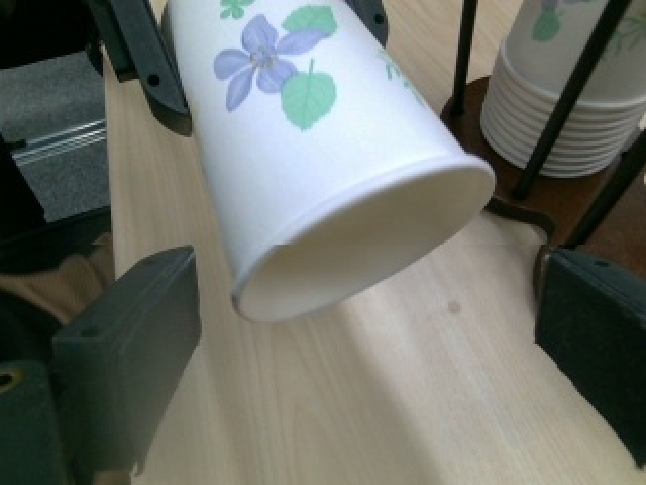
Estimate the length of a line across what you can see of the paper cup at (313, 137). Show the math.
True size ≈ 5.1 cm
Edge pixels: (204, 165), (431, 109)
Apparent size = √((431 - 204)² + (165 - 109)²) = 234 px
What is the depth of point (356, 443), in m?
0.169
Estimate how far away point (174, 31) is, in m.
0.114
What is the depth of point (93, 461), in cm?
6.5
